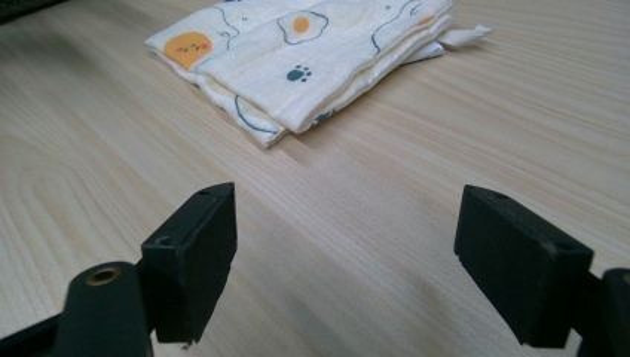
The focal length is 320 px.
1. Tell me the depth offset from the surface at [492, 333] to the surface at [618, 124]. A rough figure will do.
About 2 inches.
2. Would you say the surface at [382, 161] sits under 2.5 inches away from the camera?
No.
3. Could you tell me how far apart the surface at [618, 124] and the surface at [329, 265] really are? A rough figure will do.
About 6 inches.
4. How far from the camera would you say the surface at [290, 33] is? A rough figure will do.
About 8 inches.
5. Checking: how far is the surface at [382, 161] from the surface at [492, 333]? A rough figure will do.
About 3 inches.
6. Tell me how far into the scene the surface at [351, 152] sits, measured from the camera. A rough figure will do.
About 6 inches.
